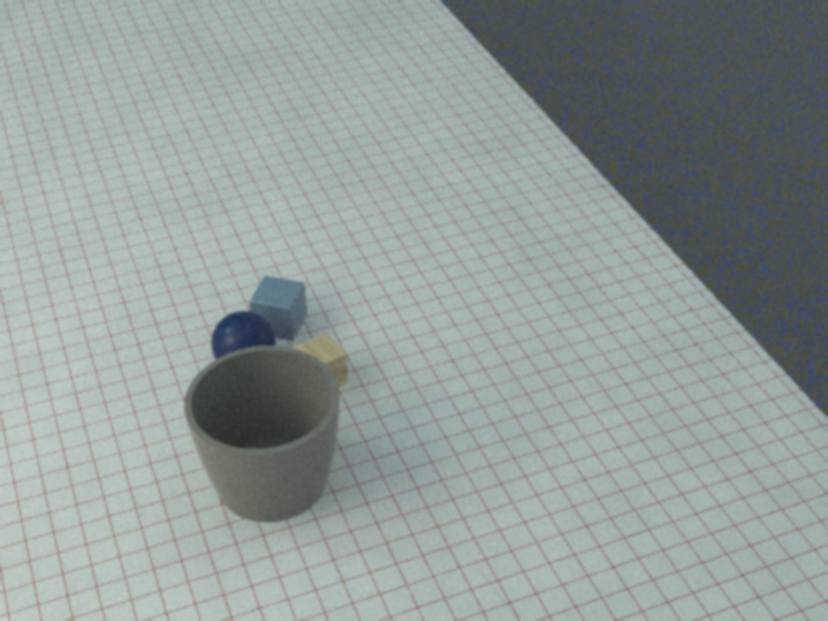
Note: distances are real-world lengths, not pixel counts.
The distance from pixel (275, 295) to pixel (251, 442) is 112 millimetres.
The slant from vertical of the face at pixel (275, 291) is 90 degrees.
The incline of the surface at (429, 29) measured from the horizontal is 0 degrees.
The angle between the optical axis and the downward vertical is 50 degrees.
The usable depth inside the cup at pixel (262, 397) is 62 millimetres.
